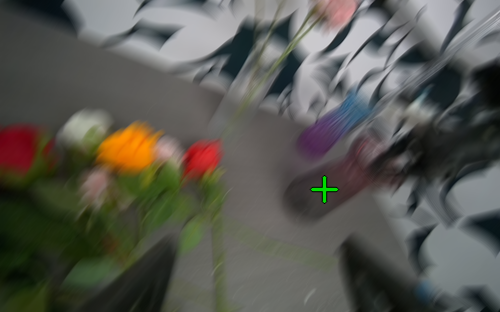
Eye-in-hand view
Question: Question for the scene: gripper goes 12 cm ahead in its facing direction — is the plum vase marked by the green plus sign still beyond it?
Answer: yep

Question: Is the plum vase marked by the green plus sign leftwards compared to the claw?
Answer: nope

